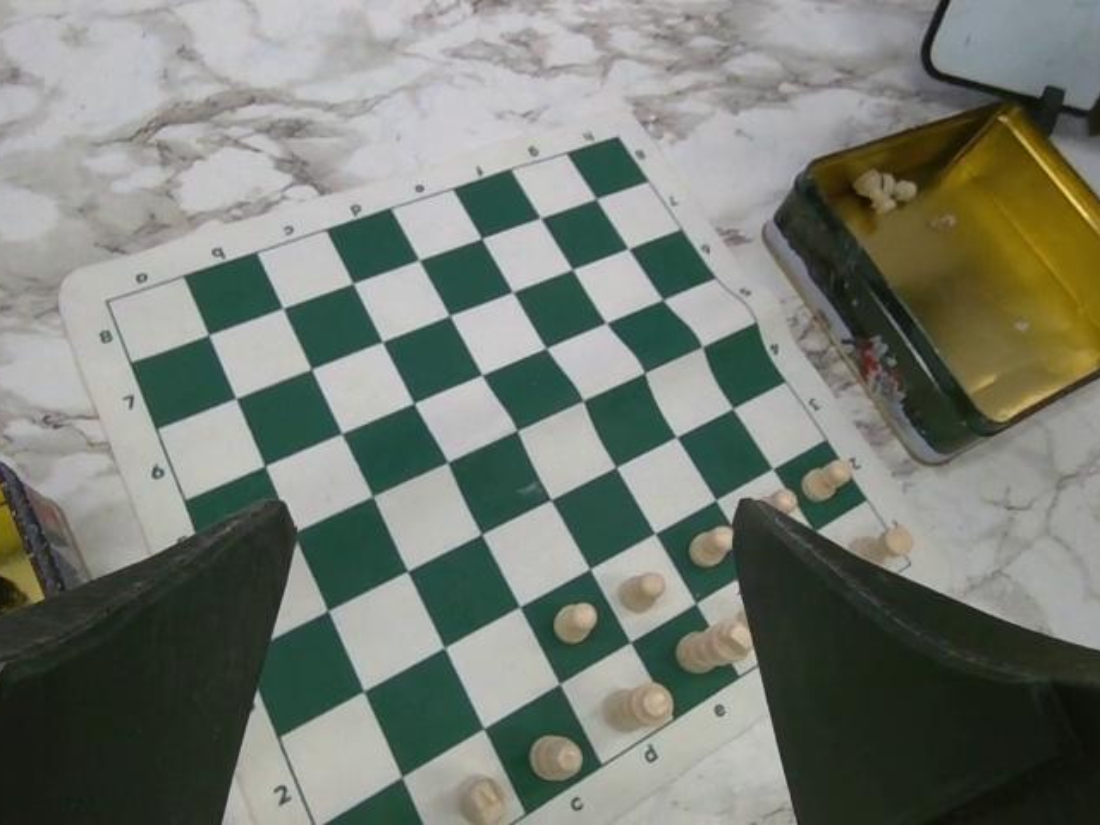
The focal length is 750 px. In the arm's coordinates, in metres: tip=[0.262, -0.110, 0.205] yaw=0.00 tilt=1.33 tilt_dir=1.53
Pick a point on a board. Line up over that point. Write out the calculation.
Board: pixel (466, 353)
Where the gripper would land: (452, 661)
Error right in the picture ≈ 0.000 m
Error up in the picture ≈ 0.149 m
Picture right, in the arm's axes = (cos(yaw), sin(yaw)) = (cos(0.00), sin(0.00)) = (1.000, 0.000)
Picture up, in the arm's axes = (-sin(yaw), cos(yaw)) = (0.000, 1.000)
Move = error right × picture right + error up × picture up = 0.000 × (1.000, 0.000) + 0.149 × (0.000, 1.000) = (0.000, 0.149) m
Goal = tip + move = (0.262, -0.110) + (0.000, 0.149) = (0.262, 0.039) m
Distance to move = √(0.000² + 0.149²) = 0.149 m
Lined up before the move (within 0.02 m)? 0.149 ≥ 0.02, so no
